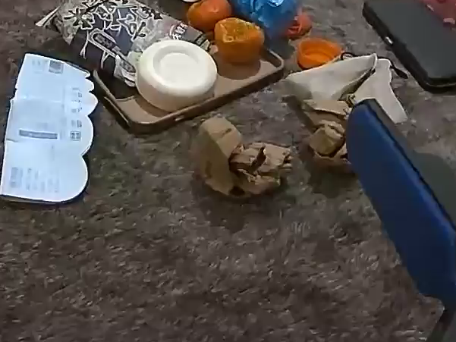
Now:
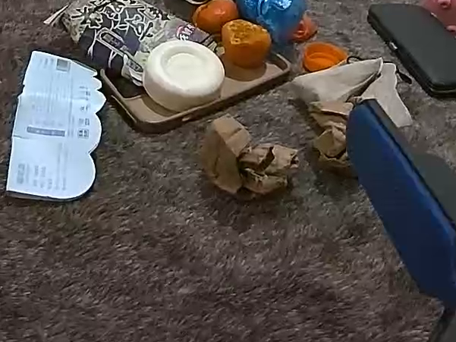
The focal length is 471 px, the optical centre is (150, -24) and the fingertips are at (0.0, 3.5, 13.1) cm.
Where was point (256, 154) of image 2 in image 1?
[247, 154]
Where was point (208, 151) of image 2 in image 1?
[200, 151]
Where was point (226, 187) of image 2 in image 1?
[218, 188]
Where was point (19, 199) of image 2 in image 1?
[12, 202]
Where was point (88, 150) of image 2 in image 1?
[80, 152]
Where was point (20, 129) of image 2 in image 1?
[13, 132]
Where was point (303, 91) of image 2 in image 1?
[296, 88]
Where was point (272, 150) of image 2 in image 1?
[264, 150]
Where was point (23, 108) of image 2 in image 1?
[15, 111]
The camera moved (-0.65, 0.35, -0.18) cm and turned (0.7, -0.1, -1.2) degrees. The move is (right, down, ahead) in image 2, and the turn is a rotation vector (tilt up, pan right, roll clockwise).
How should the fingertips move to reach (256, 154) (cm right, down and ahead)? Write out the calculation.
Match in image 1: (247, 154)
Lens distortion: too large to triangulate
Depth by eye: about 23.9 cm
Right of the camera: about 5.7 cm
Down from the camera: about 9.7 cm
Offset = (right, down, depth) - fingertips = (5.7, 9.7, 23.9) - (0.0, 3.5, 13.1) = (5.7, 6.2, 10.8) cm
Between the fingers? no
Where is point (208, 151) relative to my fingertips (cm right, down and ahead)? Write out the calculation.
Match in image 1: (200, 151)
Lens distortion: large, but it has little effect on this depth
With the camera's turn undone = (200, 151) rotated by (-0.7, 0.1, 1.2) degrees = (197, 159)
Parallax in x = 197 - 208 = -11 px
Pixels from centre = 197 - 150 = 47 px
Depth = (focal length * move right - pixels from centre * move ahead) / parallax = (471 * (-0.65) - 47 * (-0.18)) / (-11) = (-306.15 - (-8.46)) / (-11) = -297.69 / (-11) = 27.1 cm
Right of the camera: about 3.5 cm
Down from the camera: about 10.6 cm
Offset = (right, down, depth) - fingertips = (3.5, 10.6, 27.1) - (0.0, 3.5, 13.1) = (3.5, 7.1, 14.0) cm
Between the fingers? no
